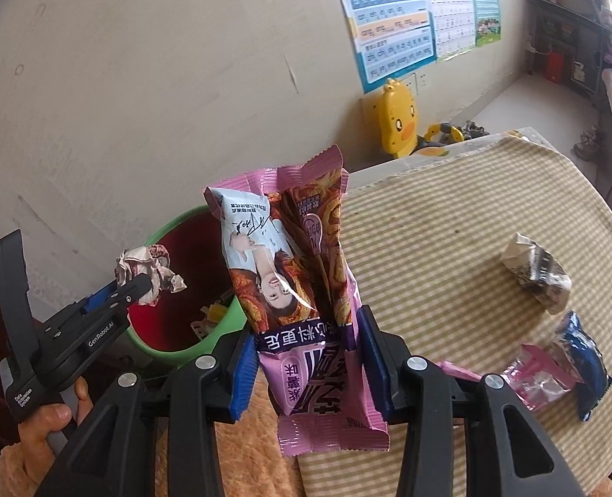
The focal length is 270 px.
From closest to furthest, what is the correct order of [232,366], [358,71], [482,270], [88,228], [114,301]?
[232,366] → [114,301] → [482,270] → [88,228] → [358,71]

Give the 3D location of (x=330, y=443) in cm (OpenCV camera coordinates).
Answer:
(1.1, 9.3, 10.3)

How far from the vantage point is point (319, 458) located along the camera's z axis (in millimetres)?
194

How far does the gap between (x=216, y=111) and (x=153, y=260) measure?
0.359 m

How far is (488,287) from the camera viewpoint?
23.5 centimetres

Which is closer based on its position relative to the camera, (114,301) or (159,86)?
(114,301)

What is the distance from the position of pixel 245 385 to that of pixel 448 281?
24.5 cm

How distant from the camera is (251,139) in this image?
1.748 ft

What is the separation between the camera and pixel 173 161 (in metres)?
0.457

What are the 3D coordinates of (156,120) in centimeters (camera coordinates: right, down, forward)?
(-27.0, -23.0, 38.6)

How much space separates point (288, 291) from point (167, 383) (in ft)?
0.182

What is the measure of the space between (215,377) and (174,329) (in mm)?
412

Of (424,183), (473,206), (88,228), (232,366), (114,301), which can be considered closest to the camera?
(232,366)

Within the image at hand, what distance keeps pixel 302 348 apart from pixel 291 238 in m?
0.044

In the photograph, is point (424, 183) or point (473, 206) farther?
point (424, 183)

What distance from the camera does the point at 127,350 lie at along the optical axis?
0.635m

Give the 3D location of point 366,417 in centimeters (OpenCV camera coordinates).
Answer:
(2.6, 7.2, 9.5)

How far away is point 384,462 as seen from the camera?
176mm

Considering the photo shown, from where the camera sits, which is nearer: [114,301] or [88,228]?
[114,301]

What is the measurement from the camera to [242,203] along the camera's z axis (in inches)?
4.03

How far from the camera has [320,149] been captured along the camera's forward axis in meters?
0.661

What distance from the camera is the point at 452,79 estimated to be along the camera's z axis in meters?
0.800

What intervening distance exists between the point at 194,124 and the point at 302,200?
1.476 ft
